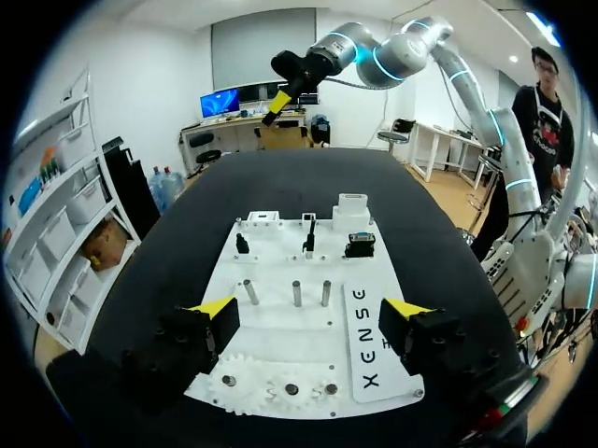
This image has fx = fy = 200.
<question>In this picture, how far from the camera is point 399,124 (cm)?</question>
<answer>I'd estimate 161.5 cm.</answer>
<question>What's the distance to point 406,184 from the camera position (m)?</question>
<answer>Approximately 0.485 m.</answer>
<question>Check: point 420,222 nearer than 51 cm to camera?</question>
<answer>yes</answer>
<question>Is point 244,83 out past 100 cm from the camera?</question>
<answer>yes</answer>
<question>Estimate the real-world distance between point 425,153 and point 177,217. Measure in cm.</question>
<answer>Close to 307.4 cm.</answer>
